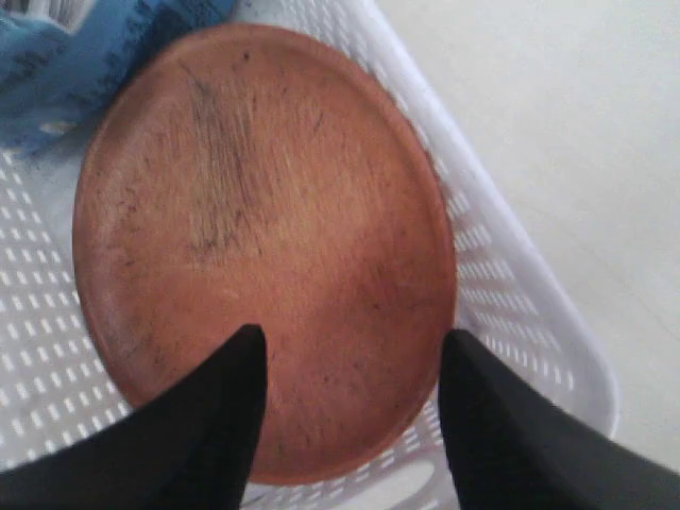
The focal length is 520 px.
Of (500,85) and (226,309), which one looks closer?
(226,309)

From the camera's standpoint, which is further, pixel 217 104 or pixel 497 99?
pixel 497 99

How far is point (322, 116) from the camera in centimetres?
15.4

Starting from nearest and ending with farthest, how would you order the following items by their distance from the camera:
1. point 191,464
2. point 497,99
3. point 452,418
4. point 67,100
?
point 191,464 < point 452,418 < point 67,100 < point 497,99

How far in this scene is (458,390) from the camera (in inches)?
4.05

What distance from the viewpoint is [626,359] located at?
0.196 m

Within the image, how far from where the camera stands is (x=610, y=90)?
0.208m

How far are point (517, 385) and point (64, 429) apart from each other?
7.69 inches

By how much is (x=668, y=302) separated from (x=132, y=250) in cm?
19.2

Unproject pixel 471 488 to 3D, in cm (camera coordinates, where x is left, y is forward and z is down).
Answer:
(-2.4, 9.5, 4.6)

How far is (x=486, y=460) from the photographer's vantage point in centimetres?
8.7

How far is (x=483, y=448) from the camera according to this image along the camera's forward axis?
88 mm

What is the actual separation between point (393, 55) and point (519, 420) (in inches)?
6.58

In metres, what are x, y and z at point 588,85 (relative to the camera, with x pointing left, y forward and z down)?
(-0.099, 0.209, -0.059)

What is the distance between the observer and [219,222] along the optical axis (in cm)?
16.7

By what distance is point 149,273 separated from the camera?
169mm

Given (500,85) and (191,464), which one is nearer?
(191,464)

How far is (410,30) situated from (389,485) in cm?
18.3

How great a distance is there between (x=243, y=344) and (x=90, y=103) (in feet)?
0.424

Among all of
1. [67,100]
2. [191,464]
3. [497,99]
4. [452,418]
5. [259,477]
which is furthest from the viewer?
[497,99]

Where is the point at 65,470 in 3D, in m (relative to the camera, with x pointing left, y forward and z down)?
(0.031, 0.060, 0.027)

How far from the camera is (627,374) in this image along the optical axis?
0.641 feet

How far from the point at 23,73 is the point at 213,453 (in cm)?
13.0
